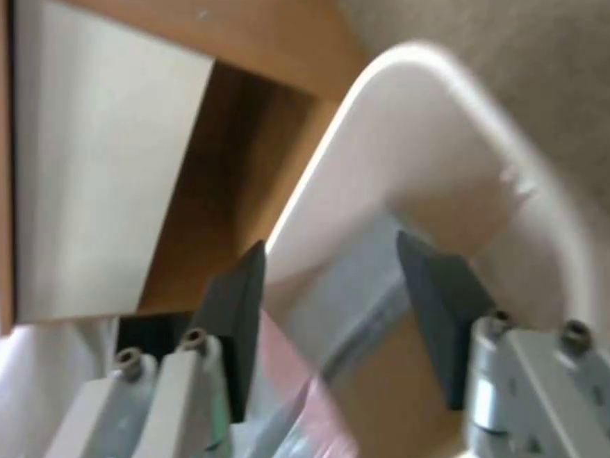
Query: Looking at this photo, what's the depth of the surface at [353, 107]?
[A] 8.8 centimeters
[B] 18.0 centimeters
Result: B
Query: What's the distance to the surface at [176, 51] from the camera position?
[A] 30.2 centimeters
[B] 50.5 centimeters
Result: A
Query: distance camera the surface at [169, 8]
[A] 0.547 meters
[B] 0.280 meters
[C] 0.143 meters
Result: B
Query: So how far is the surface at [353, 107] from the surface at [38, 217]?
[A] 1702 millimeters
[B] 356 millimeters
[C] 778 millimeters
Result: B
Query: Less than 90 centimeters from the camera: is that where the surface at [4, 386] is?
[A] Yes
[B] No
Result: A
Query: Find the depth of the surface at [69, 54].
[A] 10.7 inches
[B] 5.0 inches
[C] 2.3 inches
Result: A
